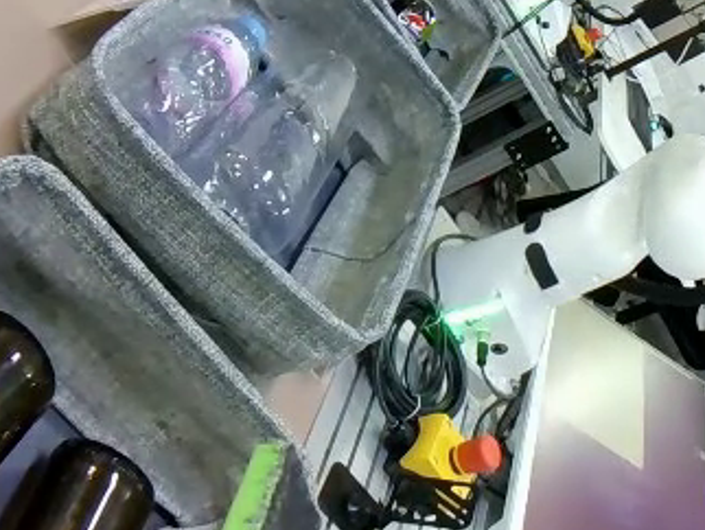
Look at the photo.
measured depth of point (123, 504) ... 34 cm.
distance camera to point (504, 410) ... 102 cm.
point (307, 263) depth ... 56 cm.
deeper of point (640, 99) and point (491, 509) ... Point (640, 99).
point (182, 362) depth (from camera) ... 38 cm.
